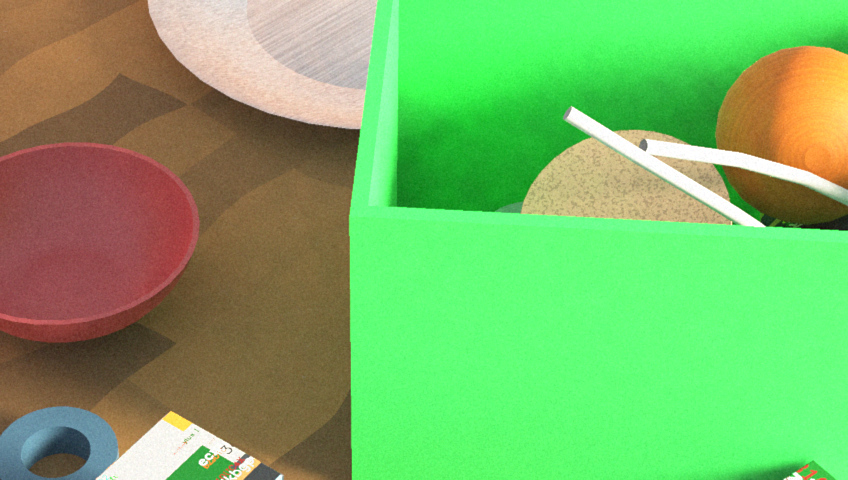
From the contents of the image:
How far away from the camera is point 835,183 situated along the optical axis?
1.028 meters

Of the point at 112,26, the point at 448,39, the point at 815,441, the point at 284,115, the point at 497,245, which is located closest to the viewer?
the point at 497,245

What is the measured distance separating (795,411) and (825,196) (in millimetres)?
103

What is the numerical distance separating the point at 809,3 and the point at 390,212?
0.879 ft

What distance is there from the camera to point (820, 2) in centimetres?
108.5

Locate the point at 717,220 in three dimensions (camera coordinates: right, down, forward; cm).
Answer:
(13.3, -0.9, 102.2)

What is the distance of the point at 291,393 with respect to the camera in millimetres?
1095

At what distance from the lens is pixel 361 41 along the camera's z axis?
129.3 cm

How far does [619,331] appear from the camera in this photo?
0.973 m

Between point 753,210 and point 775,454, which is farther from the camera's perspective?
point 753,210

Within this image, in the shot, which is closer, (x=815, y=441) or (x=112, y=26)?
(x=815, y=441)

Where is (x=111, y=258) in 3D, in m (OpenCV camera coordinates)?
(-0.160, 0.009, 1.157)

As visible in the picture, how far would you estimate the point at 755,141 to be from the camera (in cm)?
102.9

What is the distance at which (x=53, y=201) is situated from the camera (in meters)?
1.169

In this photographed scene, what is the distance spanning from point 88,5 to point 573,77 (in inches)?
13.36

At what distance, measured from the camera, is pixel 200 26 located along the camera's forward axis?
1.286 meters
